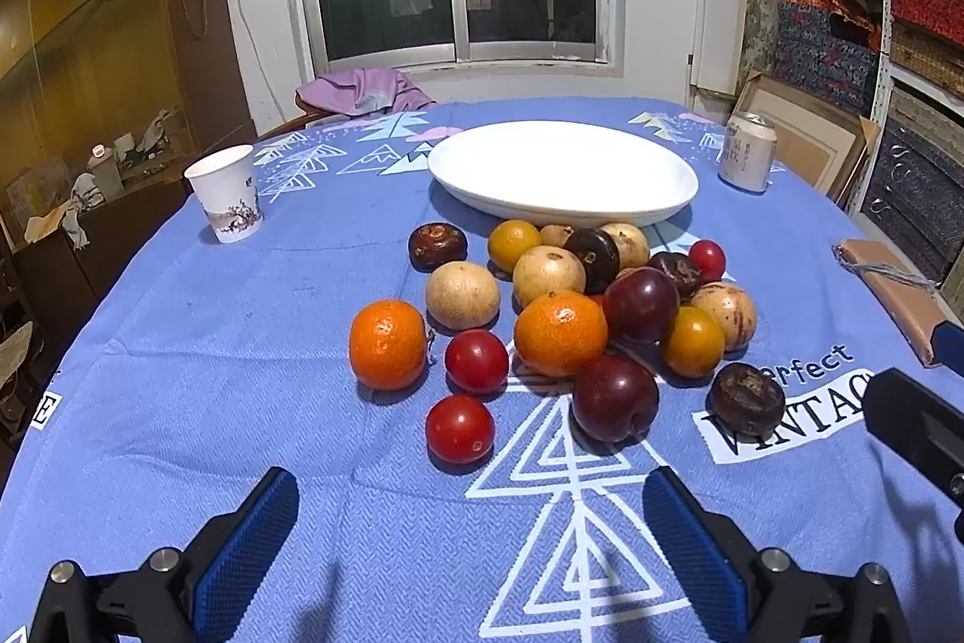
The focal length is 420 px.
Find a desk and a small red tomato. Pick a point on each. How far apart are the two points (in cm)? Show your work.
Desk: pixel (169, 397), depth: about 22.1 cm
Small red tomato: pixel (459, 429), depth: about 17.4 cm
Difference in the image plane: about 19.1 cm
Depth difference = 22.1 - 17.4 = 4.7 cm
Total distance = sqrt(difference in the image plane^2 + depth difference^2) = sqrt(19.1^2 + 4.7^2) = 19.7 cm
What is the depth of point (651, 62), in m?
1.190
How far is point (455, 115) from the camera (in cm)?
58.1
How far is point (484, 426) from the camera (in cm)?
17.7
